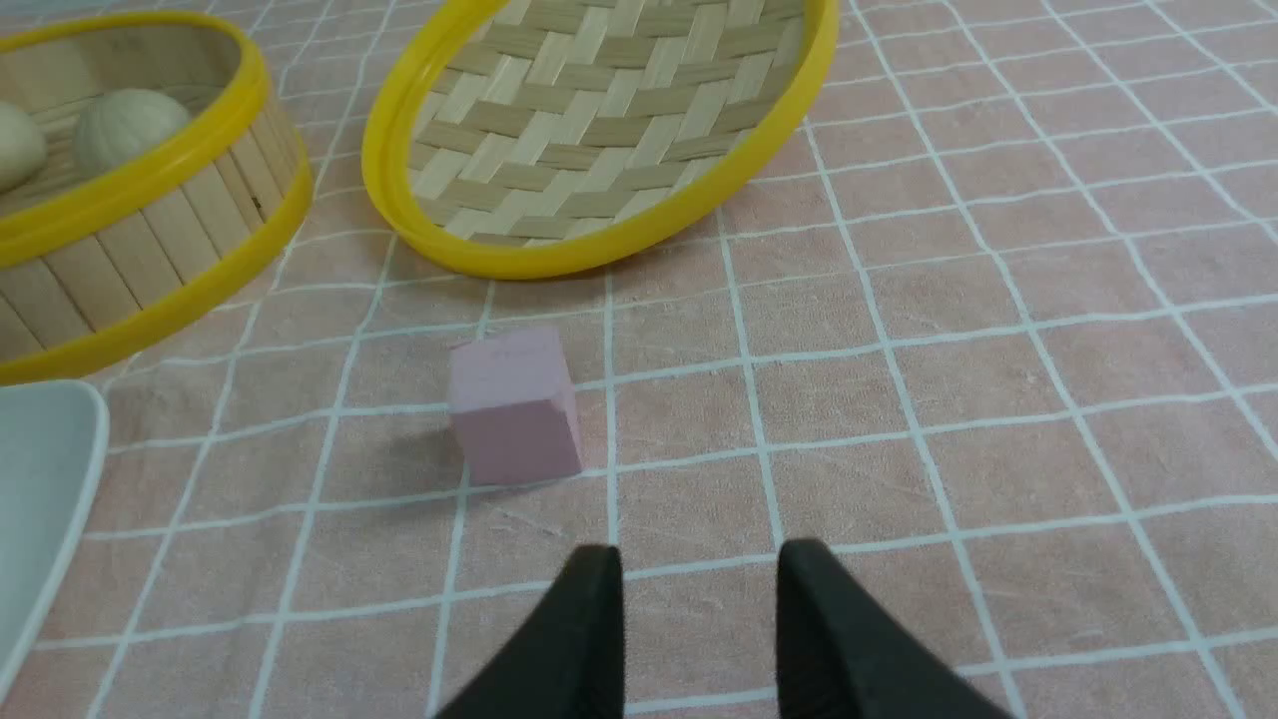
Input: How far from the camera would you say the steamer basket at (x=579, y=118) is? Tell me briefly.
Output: Maybe 426 millimetres.
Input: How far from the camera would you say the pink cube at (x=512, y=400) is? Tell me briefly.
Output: Maybe 268 millimetres.
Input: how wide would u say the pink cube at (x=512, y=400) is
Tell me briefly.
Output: 37 millimetres, roughly.
